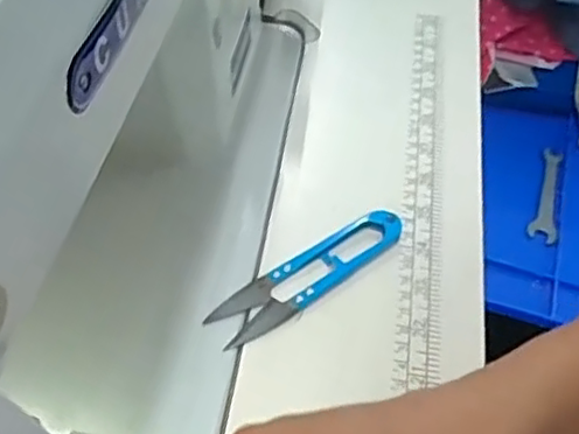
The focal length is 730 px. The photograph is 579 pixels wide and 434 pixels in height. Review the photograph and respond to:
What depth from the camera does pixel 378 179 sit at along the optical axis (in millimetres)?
751

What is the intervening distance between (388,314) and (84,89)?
0.218 meters

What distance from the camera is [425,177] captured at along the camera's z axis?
1.445 feet

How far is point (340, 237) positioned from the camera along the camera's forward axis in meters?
0.405

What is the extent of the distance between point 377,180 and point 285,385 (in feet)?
1.275

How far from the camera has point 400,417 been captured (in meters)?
0.256

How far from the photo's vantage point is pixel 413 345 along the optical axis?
369 mm

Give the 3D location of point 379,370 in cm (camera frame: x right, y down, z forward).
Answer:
(4.8, 8.2, 38.7)

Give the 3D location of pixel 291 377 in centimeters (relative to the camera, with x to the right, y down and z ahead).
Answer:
(0.1, 8.8, 39.7)

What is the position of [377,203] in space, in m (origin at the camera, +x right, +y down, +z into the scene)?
(0.093, -0.014, 0.767)

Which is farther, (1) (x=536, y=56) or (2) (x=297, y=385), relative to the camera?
(1) (x=536, y=56)

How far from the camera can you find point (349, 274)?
0.387m

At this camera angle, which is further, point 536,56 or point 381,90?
point 536,56

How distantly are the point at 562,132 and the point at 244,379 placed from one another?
1.920ft

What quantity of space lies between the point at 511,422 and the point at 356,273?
14.5 centimetres

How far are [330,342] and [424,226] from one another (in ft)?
0.278

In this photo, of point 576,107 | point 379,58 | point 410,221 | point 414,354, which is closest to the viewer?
point 414,354

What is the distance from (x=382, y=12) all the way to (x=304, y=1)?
6.7 cm

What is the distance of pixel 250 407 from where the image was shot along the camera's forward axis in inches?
15.59

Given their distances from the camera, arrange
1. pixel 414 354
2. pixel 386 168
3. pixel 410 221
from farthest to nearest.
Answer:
pixel 386 168, pixel 410 221, pixel 414 354

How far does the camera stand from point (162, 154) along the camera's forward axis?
418 mm

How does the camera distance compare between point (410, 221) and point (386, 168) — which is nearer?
point (410, 221)

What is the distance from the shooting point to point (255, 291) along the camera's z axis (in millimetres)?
382
